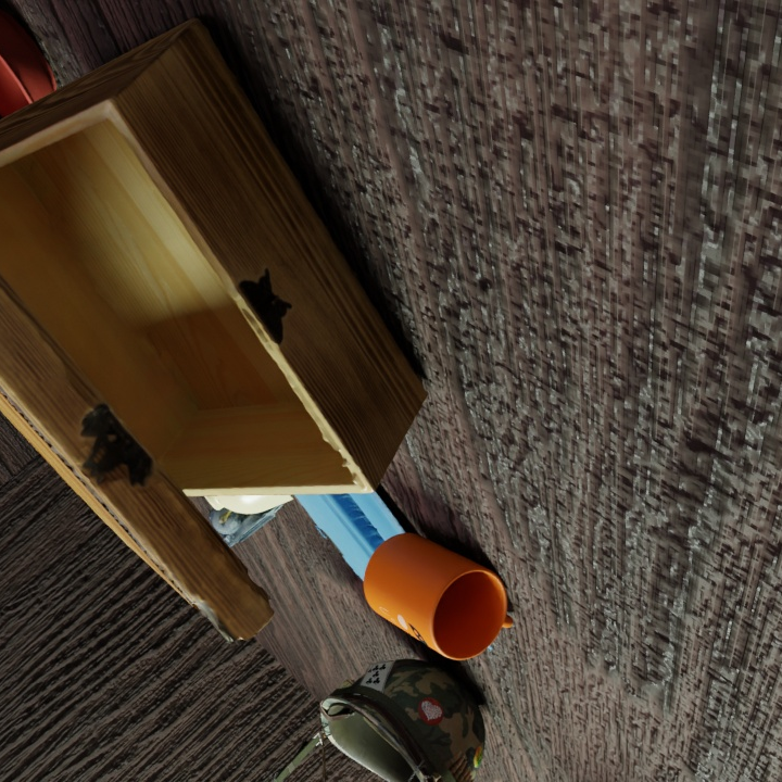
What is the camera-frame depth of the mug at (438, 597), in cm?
83.9
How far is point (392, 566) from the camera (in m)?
0.955
